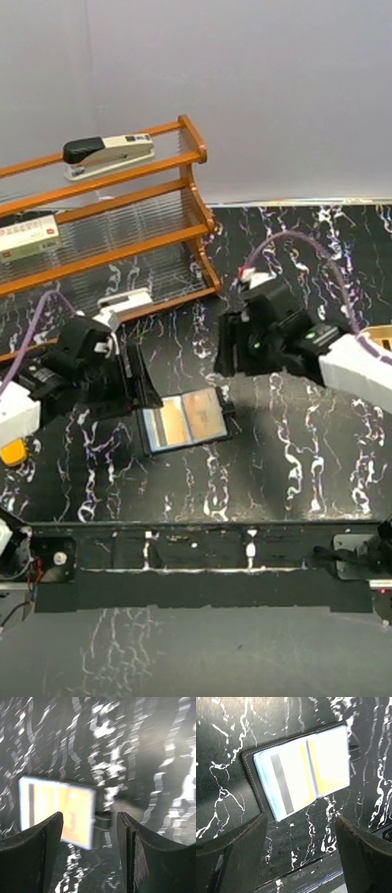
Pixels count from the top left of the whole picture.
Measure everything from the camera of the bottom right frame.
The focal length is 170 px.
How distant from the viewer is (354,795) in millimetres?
307

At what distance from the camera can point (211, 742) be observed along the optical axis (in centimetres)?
17.0

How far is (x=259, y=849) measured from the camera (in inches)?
4.96

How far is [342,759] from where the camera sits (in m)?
0.238

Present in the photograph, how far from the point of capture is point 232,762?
18.5cm

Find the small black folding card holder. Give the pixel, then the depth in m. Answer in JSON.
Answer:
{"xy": [248, 763], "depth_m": 0.189}

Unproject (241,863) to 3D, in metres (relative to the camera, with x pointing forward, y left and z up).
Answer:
(0.092, 0.029, -0.038)

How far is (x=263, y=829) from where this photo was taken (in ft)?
0.459

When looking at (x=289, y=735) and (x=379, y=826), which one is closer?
(x=289, y=735)

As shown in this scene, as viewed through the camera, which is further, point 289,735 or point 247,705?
point 289,735

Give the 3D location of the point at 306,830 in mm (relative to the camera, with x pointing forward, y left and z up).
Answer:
(279, -21, -60)

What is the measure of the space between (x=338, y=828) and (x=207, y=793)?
0.469ft

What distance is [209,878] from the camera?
6.2 centimetres

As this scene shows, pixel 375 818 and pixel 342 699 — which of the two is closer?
pixel 342 699

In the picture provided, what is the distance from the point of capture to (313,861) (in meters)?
0.321

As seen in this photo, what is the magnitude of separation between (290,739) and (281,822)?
0.118 metres

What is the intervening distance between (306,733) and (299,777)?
5.8cm

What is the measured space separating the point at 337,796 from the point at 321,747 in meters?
0.102
